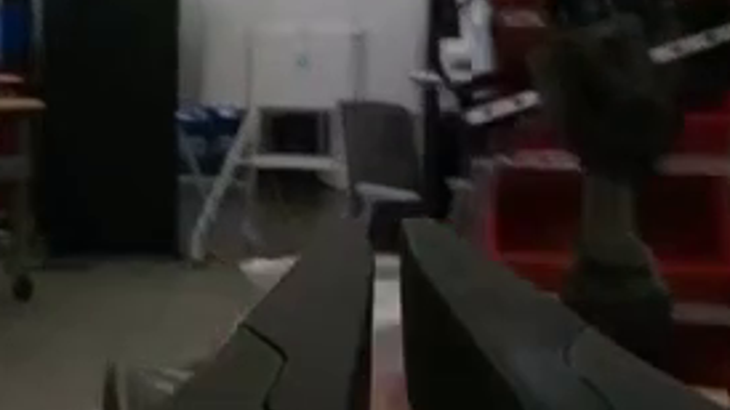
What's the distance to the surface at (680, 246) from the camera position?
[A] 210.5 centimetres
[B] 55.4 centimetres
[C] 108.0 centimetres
[A] 210.5 centimetres
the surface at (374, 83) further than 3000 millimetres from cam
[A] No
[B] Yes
[B] Yes
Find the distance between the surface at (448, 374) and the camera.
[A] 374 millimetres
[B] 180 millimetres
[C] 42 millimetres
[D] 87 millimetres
[D] 87 millimetres
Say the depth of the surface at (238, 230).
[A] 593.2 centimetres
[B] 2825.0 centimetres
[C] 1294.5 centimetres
[A] 593.2 centimetres
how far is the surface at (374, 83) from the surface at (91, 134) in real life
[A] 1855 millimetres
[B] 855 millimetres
[A] 1855 millimetres
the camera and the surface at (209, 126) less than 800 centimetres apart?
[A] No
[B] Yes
[B] Yes
